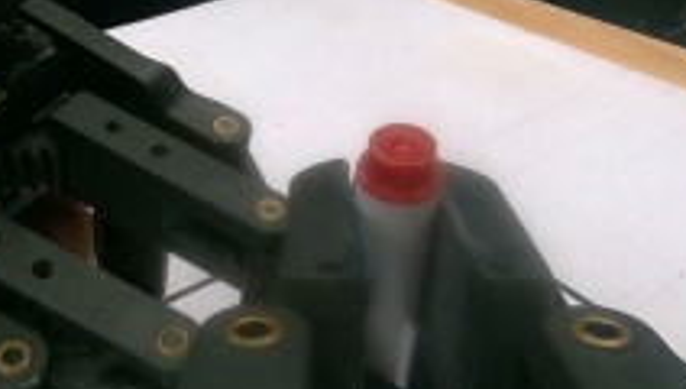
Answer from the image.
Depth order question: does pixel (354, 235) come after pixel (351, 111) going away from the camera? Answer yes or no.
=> No.
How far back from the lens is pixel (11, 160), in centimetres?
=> 12.8 centimeters.
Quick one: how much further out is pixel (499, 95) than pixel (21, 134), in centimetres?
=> 27.8 centimeters.
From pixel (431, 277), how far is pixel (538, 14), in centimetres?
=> 50.8 centimeters.
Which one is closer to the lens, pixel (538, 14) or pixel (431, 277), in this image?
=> Pixel (431, 277).
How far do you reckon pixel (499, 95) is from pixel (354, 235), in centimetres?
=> 33.8 centimeters.
